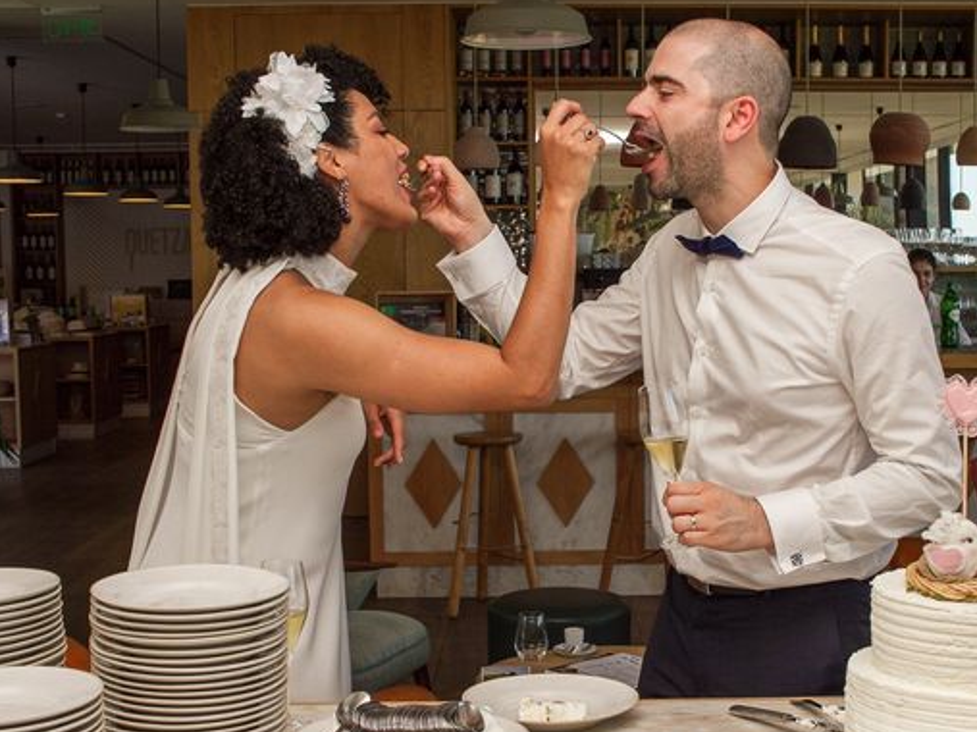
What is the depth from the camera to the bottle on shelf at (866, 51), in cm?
1012.5
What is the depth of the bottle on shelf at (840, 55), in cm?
1018.8
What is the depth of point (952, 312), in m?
7.660
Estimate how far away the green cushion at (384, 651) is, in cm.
423.0
